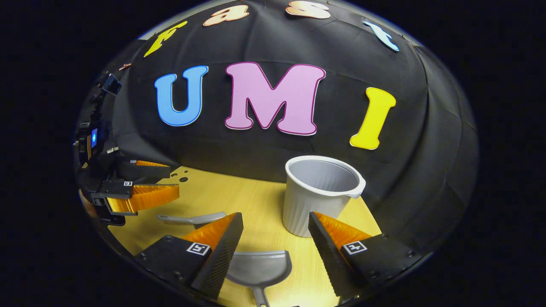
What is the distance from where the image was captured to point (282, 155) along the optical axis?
1.869 ft

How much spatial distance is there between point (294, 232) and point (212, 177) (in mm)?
560

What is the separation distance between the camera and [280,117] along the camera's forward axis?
1.562 feet

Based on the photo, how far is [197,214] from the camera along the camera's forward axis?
1.436 feet

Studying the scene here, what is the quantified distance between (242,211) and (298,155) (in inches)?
13.64

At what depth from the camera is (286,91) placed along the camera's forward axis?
0.415 metres

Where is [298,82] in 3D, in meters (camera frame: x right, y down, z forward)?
(0.083, -0.286, 0.394)

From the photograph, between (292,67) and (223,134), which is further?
(223,134)

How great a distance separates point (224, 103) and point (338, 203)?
0.532 m

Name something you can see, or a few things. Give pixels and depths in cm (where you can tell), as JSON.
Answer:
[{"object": "garbage bin", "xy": [319, 193], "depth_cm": 26.4}, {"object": "grey dustpan", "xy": [260, 266]}, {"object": "broom", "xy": [192, 219], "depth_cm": 34.8}]

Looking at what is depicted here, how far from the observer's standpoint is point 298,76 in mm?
383

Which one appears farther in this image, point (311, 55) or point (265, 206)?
point (265, 206)

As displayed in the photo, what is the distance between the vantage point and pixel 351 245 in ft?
0.207

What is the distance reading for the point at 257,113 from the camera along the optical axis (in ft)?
1.540

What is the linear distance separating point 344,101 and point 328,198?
387mm

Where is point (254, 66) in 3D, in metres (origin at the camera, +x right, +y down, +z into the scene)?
(-0.068, -0.359, 0.376)

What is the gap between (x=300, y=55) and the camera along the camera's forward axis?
0.340m
